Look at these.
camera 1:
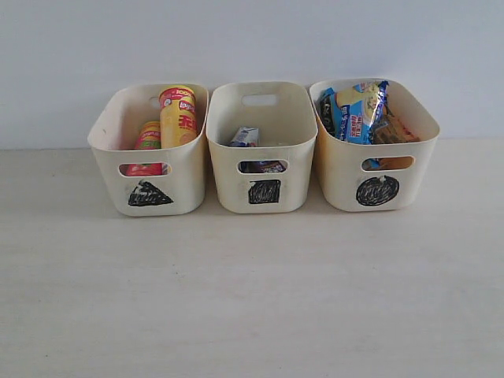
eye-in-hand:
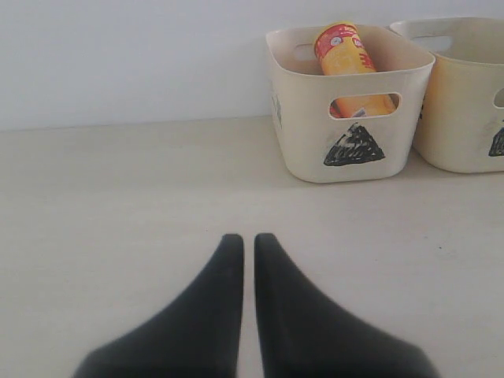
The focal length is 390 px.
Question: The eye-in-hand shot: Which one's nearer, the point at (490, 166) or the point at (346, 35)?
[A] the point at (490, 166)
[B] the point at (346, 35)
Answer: A

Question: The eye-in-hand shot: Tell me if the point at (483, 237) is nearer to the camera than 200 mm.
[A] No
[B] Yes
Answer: A

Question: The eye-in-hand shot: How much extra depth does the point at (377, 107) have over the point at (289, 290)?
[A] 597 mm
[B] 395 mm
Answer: B

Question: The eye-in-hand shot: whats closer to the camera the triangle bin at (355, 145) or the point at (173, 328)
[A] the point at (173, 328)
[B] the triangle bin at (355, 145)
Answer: A

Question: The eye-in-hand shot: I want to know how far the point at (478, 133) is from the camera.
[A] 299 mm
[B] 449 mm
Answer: B

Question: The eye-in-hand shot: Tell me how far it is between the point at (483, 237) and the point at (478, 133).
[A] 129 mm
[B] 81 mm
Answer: A

